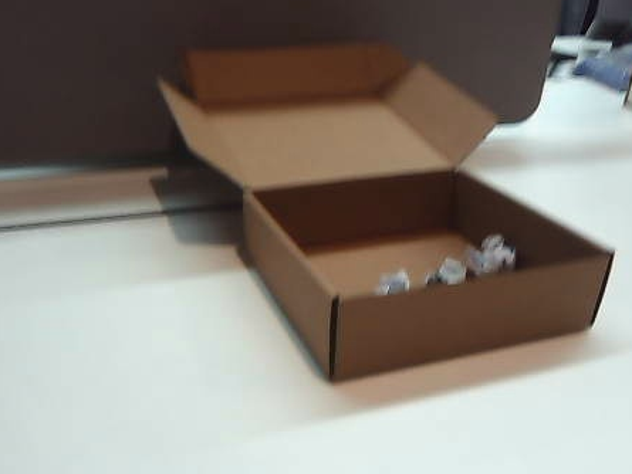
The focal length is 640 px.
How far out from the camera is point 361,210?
56.6cm

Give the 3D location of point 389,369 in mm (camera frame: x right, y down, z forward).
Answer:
(47, 85, 407)

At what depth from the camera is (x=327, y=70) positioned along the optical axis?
2.334 feet

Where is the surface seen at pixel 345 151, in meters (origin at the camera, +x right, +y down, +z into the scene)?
(0.027, -0.079, 0.598)

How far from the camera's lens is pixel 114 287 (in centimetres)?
49.2

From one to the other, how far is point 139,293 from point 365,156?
0.24 meters

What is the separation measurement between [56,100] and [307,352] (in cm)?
41.6

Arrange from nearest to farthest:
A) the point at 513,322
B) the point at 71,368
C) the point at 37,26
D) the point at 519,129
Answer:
the point at 71,368 → the point at 513,322 → the point at 37,26 → the point at 519,129

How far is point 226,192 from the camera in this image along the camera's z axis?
0.67 metres

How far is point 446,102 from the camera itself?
64.6cm

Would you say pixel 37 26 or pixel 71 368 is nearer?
pixel 71 368

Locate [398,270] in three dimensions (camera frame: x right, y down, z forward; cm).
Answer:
(6.8, 2.8, 52.9)

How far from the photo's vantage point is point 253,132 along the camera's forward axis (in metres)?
0.62

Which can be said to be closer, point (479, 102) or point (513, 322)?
point (513, 322)

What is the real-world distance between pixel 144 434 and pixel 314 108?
41.8cm

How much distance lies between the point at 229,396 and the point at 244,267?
0.16 metres

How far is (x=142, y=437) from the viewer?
1.137ft

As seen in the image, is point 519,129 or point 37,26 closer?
point 37,26

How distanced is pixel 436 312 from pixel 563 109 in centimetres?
72.7

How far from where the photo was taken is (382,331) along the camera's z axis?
0.39 m

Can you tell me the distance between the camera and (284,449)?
1.126ft

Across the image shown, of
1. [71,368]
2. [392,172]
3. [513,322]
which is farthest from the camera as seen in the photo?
[392,172]

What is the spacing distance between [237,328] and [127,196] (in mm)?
267
